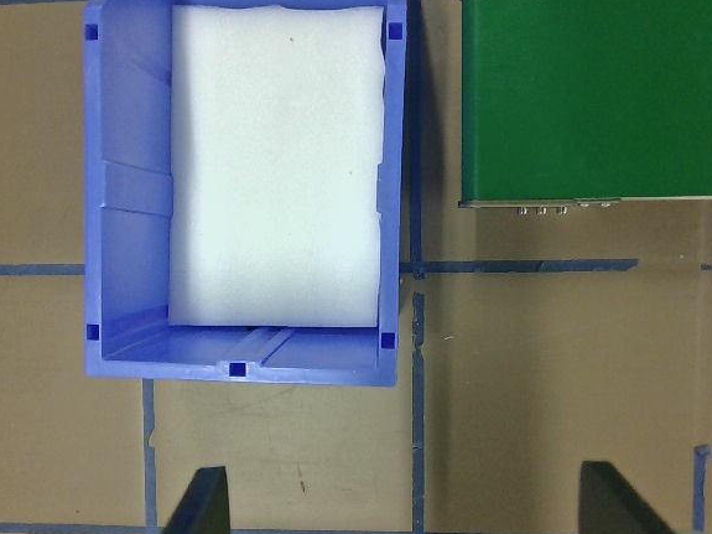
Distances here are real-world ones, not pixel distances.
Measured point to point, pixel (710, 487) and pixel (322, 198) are 410 millimeters apart.
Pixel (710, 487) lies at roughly 485 millimeters from the camera.
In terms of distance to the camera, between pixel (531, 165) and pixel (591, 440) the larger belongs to pixel (591, 440).
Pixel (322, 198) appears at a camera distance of 463 millimeters.
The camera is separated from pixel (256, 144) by 465 millimeters.
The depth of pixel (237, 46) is 464 millimeters.
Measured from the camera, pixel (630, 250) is 480 millimeters away.
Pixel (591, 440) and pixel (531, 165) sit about 247 millimeters from each other.
